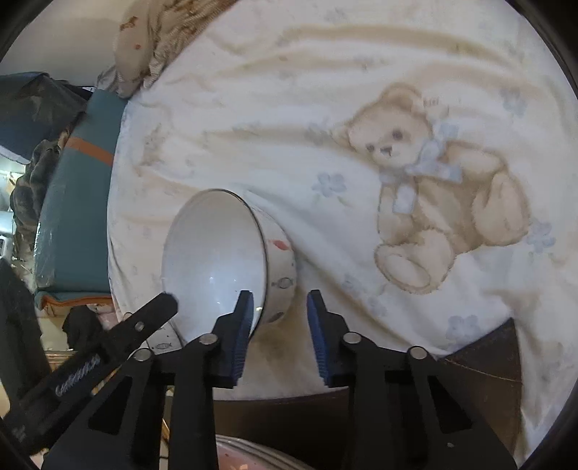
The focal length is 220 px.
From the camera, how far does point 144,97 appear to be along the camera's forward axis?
1.756 feet

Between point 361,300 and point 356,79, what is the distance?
0.155 metres

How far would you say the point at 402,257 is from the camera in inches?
4.52

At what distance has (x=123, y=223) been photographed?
35.0 centimetres

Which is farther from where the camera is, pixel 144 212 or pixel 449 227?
pixel 144 212

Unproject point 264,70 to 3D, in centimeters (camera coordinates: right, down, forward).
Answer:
(-1.5, -17.3, 17.7)

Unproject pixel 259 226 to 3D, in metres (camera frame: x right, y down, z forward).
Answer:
(-0.010, -0.008, 0.116)

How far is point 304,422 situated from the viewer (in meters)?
0.134

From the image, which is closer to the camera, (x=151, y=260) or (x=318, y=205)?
(x=318, y=205)

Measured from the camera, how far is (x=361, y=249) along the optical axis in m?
0.130

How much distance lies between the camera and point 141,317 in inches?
4.23

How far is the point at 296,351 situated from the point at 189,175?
0.211 m

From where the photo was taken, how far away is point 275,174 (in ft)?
0.552

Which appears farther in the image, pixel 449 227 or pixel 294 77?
pixel 294 77

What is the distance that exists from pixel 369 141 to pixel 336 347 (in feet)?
0.397

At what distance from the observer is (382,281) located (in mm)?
121
